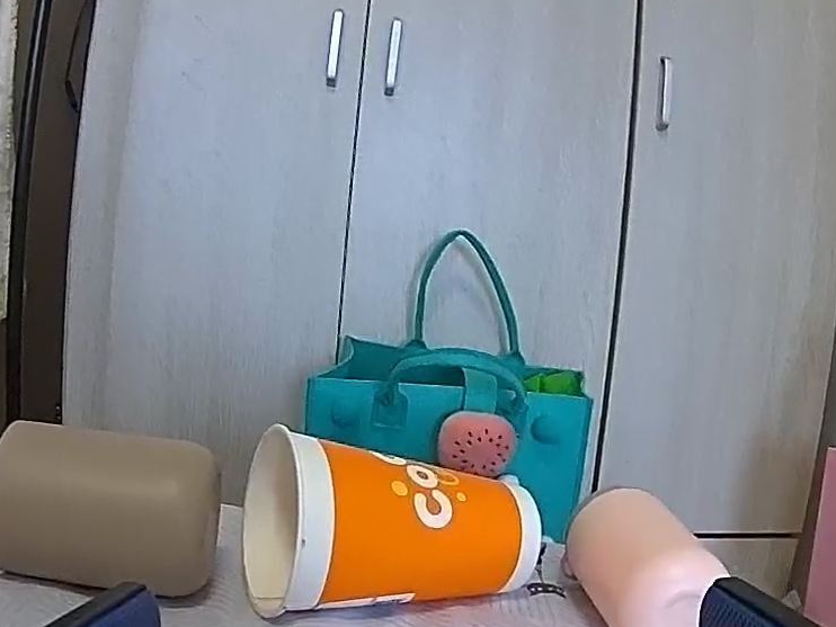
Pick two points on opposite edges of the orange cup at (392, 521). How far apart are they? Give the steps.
Actual span ≈ 14.8 cm
Opposite edges: (243, 521), (539, 521)
Span in pixels = 539 − 243 = 296 px
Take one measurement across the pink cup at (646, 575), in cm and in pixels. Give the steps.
Actual span ≈ 5.5 cm
Opposite edges: (605, 618), (689, 532)
Span in pixels = √((689 − 605)² + (618 − 532)²) = 120 px
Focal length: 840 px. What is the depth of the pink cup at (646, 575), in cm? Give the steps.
Depth = focal length × actual span / span in pixels = 840 × 5.5 / 120 = 38.5 cm
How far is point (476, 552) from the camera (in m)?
0.396
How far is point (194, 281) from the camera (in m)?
0.988
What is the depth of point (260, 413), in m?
1.023
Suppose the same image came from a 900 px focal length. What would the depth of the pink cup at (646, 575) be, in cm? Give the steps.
Depth = focal length × actual span / span in pixels = 900 × 5.5 / 120 = 41.2 cm
